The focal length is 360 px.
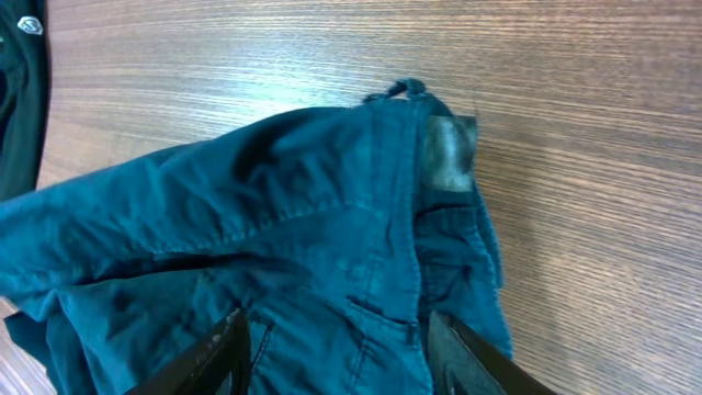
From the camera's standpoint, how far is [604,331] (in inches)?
6.59

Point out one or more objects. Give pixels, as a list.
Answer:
- shorts (307, 241)

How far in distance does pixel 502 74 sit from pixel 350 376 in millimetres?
199

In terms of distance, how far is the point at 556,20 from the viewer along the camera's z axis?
0.18 metres

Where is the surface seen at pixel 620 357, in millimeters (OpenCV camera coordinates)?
(127, 75, 164)

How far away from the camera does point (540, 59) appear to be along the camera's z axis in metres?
0.19

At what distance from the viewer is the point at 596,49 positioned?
17.6 cm

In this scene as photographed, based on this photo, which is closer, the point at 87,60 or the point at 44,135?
the point at 87,60

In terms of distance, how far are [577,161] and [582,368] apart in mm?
101

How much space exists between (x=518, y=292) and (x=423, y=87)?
0.417 ft

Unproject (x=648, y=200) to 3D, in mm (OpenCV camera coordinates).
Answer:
(140, 2, 163)

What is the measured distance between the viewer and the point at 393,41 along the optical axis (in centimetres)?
22.5

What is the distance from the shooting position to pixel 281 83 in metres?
0.26

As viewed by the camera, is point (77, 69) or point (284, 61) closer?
point (284, 61)

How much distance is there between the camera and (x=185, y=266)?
0.26m

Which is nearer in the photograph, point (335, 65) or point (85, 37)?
point (335, 65)

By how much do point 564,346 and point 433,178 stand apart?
0.344 feet

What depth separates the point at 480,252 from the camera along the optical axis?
0.19 metres
